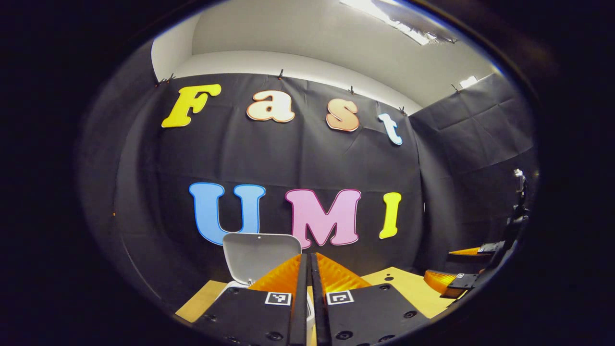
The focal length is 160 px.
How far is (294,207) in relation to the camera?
2.027 feet

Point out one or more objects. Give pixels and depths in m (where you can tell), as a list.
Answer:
- raised lid [259, 254]: 0.316 m
- table [403, 283]

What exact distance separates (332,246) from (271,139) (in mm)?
615

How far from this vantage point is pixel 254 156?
0.60 metres

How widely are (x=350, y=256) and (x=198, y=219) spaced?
73.9 cm

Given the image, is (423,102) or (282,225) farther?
(423,102)

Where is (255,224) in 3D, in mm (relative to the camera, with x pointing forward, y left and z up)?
(571, 206, -211)

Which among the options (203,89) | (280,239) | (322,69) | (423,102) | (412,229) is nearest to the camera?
(280,239)

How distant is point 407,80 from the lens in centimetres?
129.7

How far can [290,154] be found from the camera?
0.64m

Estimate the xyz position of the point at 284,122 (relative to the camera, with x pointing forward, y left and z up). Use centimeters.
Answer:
(65.5, 10.1, 28.7)

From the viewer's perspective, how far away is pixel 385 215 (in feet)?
2.38

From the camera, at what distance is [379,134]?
2.555 feet

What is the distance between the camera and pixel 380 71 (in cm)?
132.3

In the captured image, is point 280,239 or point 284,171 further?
point 284,171

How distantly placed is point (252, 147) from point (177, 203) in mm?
457

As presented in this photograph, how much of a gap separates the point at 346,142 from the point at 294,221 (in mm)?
483

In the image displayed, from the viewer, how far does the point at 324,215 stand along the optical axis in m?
0.64
